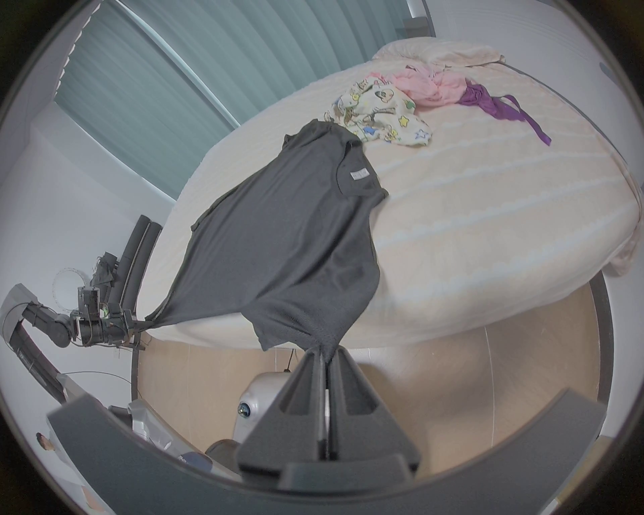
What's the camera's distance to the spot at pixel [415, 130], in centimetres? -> ~25.4 cm
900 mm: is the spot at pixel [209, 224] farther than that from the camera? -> no
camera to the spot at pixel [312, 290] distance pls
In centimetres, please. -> ~21.0 cm
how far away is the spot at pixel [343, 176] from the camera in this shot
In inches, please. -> ~12.3 in
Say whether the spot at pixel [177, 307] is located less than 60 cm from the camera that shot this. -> yes
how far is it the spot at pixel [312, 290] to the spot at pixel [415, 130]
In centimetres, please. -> ~33.5 cm
